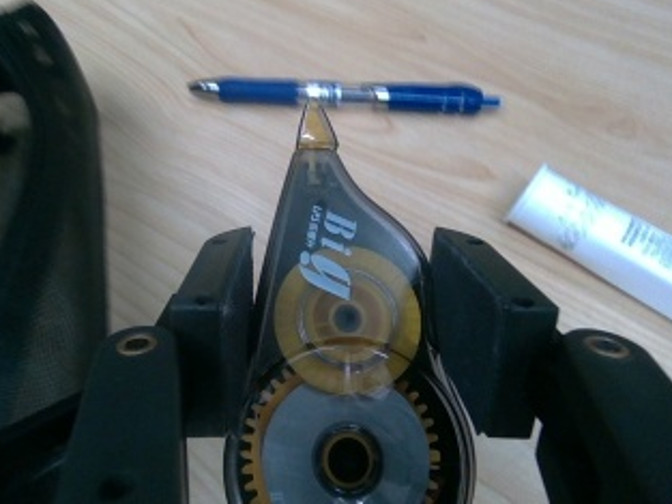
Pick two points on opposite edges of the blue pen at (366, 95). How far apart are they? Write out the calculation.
Real size ≈ 14.5 cm
Edge pixels: (191, 90), (498, 100)
Apparent size = √((498 - 191)² + (100 - 90)²) = 307 px
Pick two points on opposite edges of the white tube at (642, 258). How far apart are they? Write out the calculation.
Real size ≈ 2.4 cm
Edge pixels: (624, 289), (659, 230)
Apparent size = √((659 - 624)² + (289 - 230)²) = 69 px
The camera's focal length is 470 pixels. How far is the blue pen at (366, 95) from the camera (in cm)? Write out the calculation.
Distance = focal length × real size / apparent size = 470 × 14.5 / 307 = 22.2 cm
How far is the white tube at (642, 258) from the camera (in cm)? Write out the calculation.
Distance = focal length × real size / apparent size = 470 × 2.4 / 69 = 16.3 cm
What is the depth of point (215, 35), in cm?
25.5
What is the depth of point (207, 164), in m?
0.21
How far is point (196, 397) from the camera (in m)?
0.08
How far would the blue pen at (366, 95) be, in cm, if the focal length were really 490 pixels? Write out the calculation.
Distance = focal length × real size / apparent size = 490 × 14.5 / 307 = 23.1 cm
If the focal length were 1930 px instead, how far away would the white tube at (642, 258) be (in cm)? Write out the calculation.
Distance = focal length × real size / apparent size = 1930 × 2.4 / 69 = 67.1 cm
